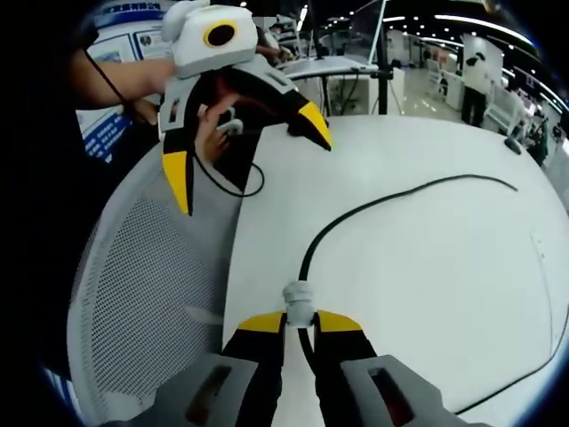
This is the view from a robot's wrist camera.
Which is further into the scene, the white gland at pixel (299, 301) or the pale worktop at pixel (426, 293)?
That's the pale worktop.

